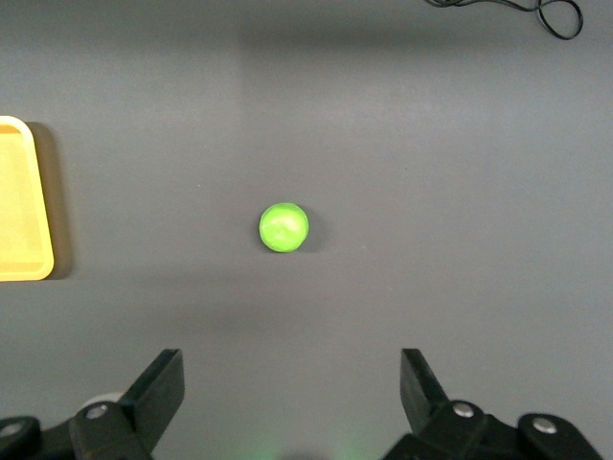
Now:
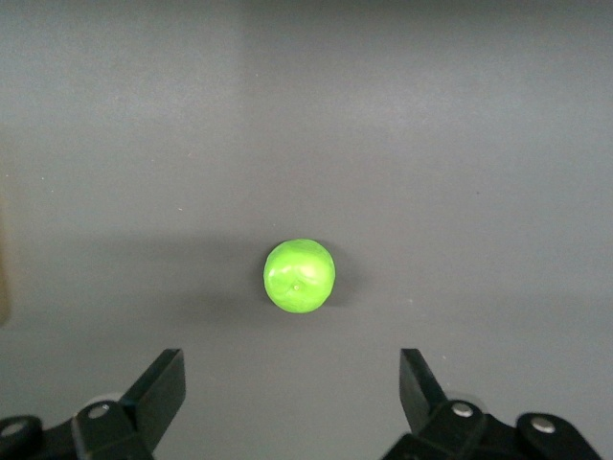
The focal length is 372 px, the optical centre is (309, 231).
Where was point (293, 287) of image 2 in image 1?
[279, 232]
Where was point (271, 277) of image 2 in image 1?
[264, 227]
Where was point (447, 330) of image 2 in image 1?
[391, 268]
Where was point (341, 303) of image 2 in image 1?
[315, 250]
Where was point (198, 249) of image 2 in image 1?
[212, 214]
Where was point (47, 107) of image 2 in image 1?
[104, 116]
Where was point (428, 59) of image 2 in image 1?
[367, 78]
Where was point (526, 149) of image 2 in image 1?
[436, 138]
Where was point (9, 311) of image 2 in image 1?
[72, 265]
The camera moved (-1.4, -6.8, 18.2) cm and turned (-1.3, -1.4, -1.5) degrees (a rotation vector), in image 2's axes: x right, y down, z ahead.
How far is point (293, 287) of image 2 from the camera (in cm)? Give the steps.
Same point in image 1: (279, 232)
Lens distortion: small
With the camera's turn undone = (279, 232) rotated by (1.3, 1.4, 1.5) degrees = (288, 223)
Shift in y = 223 - 287 = -64 px
Pixels from centre = 223 - 231 = -8 px
Depth = (focal length * move down - pixels from centre * move ahead) / shift = (372 * (-6.8) - (-8) * 18.2) / (-64) = (-2529.6 - (-145.6)) / (-64) = -2384 / (-64) = 37.2 cm
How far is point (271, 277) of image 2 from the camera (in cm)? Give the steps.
Same point in image 1: (264, 227)
Lens distortion: small
With the camera's turn undone = (264, 227) rotated by (1.3, 1.4, 1.5) degrees = (273, 218)
Shift in y = 218 - 277 = -59 px
Pixels from centre = 218 - 231 = -13 px
Depth = (focal length * move down - pixels from centre * move ahead) / shift = (372 * (-6.8) - (-13) * 18.2) / (-59) = (-2529.6 - (-236.6)) / (-59) = -2293 / (-59) = 38.9 cm
